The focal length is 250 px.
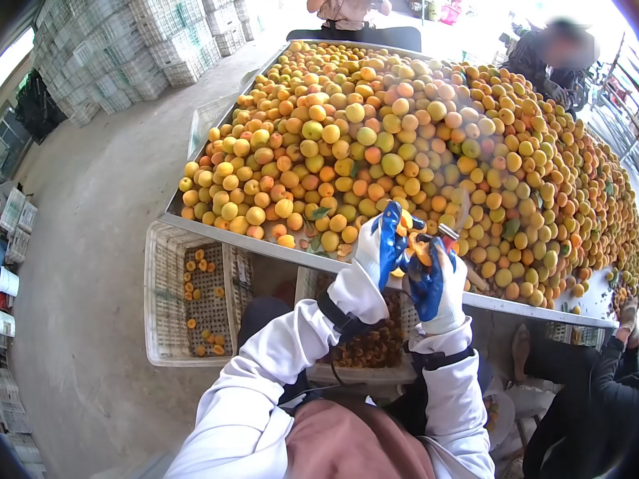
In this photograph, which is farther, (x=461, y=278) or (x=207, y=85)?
(x=207, y=85)

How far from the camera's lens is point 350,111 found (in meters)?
0.50

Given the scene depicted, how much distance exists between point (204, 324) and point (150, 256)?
344mm

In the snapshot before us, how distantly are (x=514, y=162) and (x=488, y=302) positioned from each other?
0.31 metres

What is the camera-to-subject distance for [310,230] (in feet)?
1.85

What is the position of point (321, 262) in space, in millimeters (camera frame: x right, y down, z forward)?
(4, 45, 488)

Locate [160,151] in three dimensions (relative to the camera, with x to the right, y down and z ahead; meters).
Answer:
(-1.000, -0.551, 1.225)

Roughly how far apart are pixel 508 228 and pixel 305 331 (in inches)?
20.06

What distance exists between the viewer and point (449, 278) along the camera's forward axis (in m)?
0.29

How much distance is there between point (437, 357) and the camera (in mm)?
303

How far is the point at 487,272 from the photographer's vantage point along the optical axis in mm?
461

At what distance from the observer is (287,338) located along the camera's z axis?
0.33 meters

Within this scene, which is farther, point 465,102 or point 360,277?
point 465,102

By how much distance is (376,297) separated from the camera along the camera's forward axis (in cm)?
32.3

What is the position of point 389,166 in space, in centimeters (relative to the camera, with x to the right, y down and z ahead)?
(15.3, -16.0, 50.3)

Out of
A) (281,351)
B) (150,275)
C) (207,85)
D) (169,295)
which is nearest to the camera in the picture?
(281,351)

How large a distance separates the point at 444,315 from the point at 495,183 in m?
0.36

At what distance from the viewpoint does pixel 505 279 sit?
1.441 feet

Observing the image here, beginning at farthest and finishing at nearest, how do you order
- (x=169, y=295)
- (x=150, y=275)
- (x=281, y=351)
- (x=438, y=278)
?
(x=169, y=295) → (x=150, y=275) → (x=281, y=351) → (x=438, y=278)

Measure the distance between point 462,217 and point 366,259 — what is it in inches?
5.99

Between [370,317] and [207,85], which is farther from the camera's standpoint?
[207,85]

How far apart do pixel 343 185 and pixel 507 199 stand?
15.50 inches

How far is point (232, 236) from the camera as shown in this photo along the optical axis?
1.718ft
